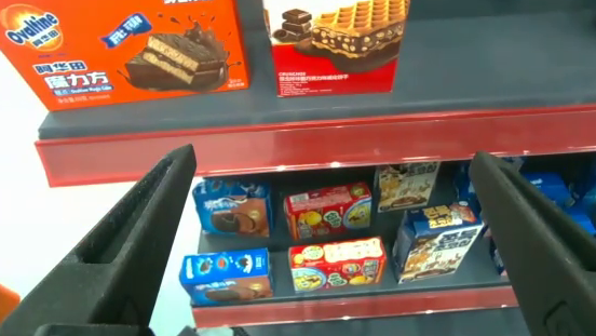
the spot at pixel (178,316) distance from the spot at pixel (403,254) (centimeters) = 76.0
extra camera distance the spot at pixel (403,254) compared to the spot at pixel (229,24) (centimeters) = 27.7
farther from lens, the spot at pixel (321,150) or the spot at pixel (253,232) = spot at pixel (253,232)
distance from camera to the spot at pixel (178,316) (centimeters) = 102.4
